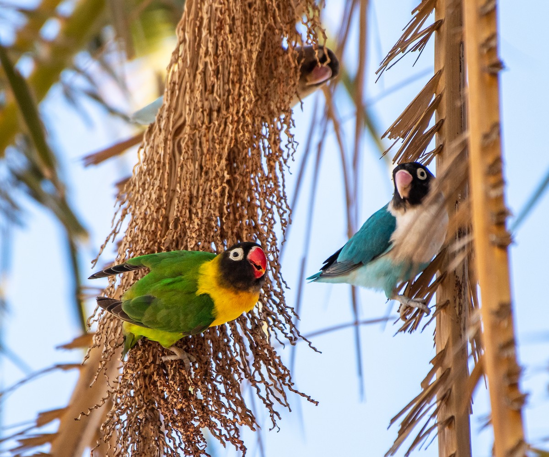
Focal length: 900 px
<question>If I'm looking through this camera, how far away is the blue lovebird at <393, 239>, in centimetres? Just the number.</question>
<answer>54.1</answer>
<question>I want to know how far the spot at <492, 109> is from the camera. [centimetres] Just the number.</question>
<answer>34.5</answer>
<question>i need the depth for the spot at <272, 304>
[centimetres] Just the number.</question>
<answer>52.9</answer>
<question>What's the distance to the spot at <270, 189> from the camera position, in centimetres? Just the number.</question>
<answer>52.3</answer>
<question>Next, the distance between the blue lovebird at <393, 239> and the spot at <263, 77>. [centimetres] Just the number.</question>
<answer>12.4</answer>
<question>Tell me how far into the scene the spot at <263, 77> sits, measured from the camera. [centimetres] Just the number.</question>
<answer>54.0</answer>
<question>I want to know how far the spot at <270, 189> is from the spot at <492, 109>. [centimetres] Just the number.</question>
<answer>19.9</answer>
